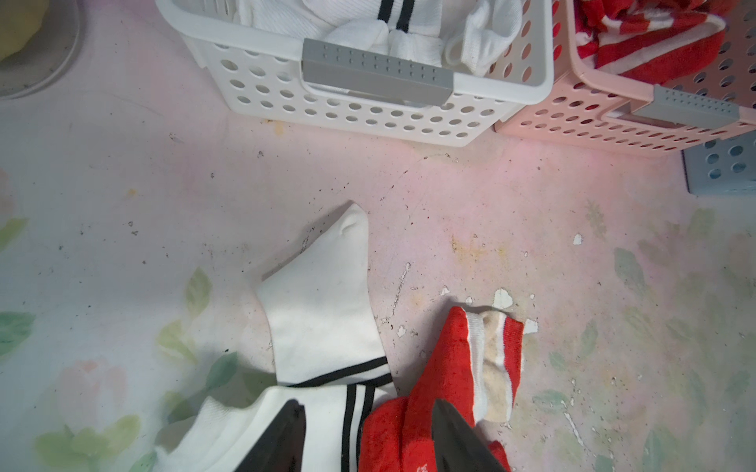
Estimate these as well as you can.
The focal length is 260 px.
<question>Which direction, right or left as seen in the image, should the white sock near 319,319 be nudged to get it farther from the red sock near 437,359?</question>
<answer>left</answer>
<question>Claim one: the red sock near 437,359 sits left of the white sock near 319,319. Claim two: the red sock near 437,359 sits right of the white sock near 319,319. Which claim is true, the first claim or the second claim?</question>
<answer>the second claim</answer>
